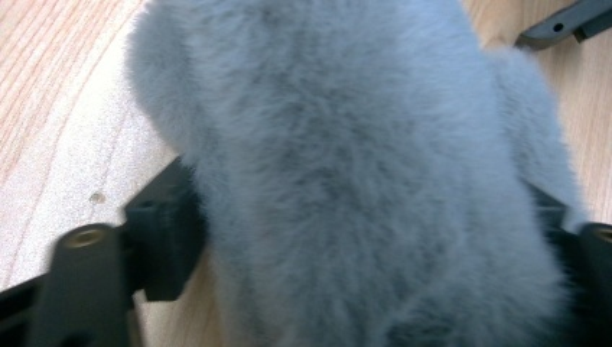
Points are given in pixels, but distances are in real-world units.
Q: Length of the straight line joining the spot at pixel column 153, row 321 and the spot at pixel column 120, row 313?
A: 2.0 in
Q: quick q: the spot at pixel column 100, row 49 under 2.2 in from the cam? Answer yes or no.
A: No
Q: Distance from camera: which is greater, the spot at pixel column 510, row 41 or the spot at pixel column 127, row 169?
A: The spot at pixel column 510, row 41
